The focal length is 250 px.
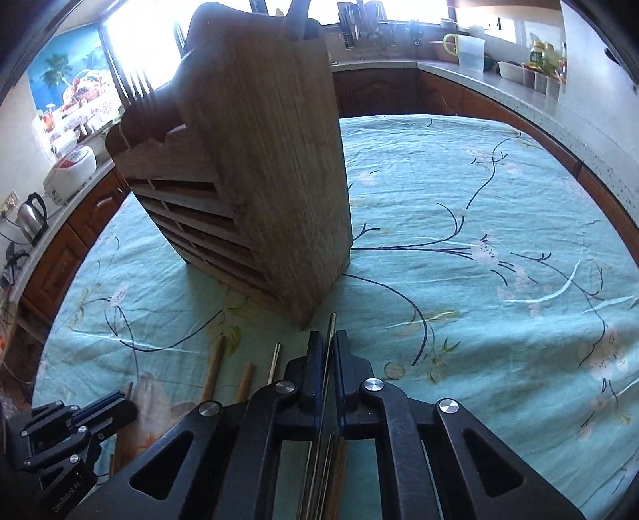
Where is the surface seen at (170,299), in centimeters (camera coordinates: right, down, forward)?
(-11.8, 2.0, 16.1)

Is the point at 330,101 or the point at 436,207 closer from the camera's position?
the point at 330,101

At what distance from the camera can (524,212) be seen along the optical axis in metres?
0.148

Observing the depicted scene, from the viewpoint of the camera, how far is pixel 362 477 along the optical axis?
78mm

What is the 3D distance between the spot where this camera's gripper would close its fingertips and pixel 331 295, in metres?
0.026

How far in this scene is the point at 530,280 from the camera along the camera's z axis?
113mm

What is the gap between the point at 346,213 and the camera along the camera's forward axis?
12.5 centimetres

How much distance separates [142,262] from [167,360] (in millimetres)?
125

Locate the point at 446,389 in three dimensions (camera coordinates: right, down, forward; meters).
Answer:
(0.056, 0.053, 0.094)

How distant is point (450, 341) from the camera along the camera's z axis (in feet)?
0.352

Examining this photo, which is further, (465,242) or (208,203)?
(465,242)

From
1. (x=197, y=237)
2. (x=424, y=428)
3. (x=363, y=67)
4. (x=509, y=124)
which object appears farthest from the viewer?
(x=363, y=67)

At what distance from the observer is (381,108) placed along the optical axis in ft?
2.892

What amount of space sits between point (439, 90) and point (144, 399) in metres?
0.956

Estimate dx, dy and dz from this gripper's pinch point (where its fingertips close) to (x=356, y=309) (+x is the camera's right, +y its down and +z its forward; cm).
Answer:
(1.6, -1.7, 0.1)

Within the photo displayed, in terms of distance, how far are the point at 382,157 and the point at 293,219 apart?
18.0 cm

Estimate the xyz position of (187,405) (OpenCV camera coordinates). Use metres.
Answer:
(-0.079, 0.076, 0.110)

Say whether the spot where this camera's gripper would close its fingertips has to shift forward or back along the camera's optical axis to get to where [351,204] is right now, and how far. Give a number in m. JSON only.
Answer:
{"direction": "forward", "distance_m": 0.056}

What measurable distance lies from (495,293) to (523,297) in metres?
0.020

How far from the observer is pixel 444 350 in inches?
4.16

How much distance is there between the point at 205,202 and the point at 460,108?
0.713 m

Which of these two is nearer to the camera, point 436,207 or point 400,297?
point 400,297

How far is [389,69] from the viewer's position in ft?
2.362

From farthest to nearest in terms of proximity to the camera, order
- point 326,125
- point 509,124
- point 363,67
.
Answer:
point 363,67 → point 509,124 → point 326,125

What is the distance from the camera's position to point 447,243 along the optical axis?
14.5 cm

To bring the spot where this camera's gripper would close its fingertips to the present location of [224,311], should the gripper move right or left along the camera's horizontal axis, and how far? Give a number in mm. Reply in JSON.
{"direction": "left", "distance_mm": 65}

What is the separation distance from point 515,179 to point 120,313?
0.395 m
